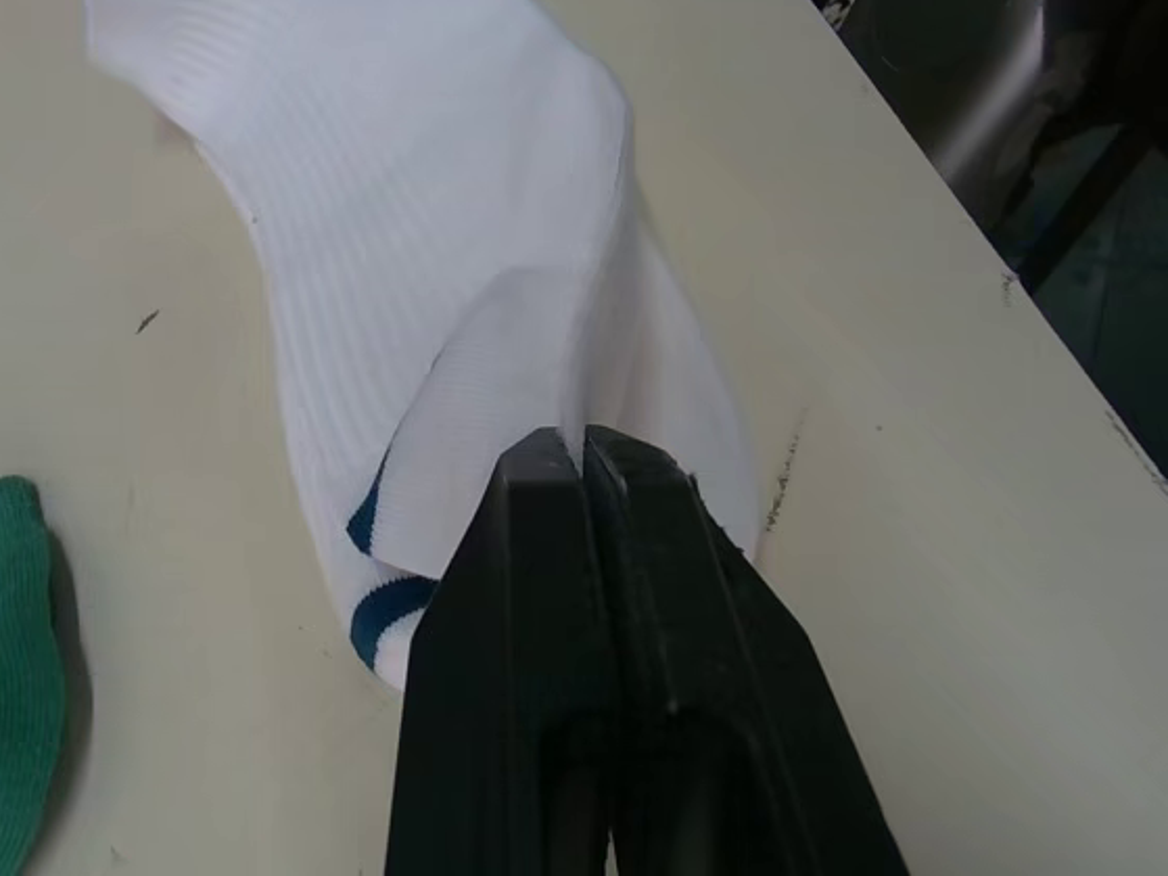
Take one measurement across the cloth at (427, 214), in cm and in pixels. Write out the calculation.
True size ≈ 8.4 cm
Endpoints: (267, 286), (628, 125)
Size in the image = √((628 - 267)² + (286 - 125)²) = 395 px
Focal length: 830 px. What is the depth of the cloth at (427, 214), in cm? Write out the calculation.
Depth = focal length · true size / size in the image = 830 · 8.4 / 395 = 17.7 cm
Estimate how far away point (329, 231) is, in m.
0.18
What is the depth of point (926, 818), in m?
0.10
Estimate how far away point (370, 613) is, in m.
0.12
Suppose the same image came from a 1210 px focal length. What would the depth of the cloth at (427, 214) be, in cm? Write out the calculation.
Depth = focal length · true size / size in the image = 1210 · 8.4 / 395 = 25.7 cm
